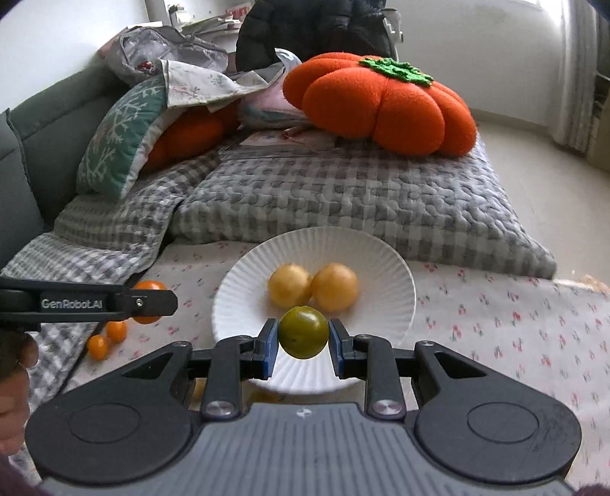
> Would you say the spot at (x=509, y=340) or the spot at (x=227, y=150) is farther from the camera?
the spot at (x=227, y=150)
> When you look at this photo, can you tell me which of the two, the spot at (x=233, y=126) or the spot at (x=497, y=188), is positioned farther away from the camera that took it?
the spot at (x=233, y=126)
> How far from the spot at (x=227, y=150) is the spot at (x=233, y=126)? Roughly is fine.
164 mm
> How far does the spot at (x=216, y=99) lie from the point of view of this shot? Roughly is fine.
498 mm
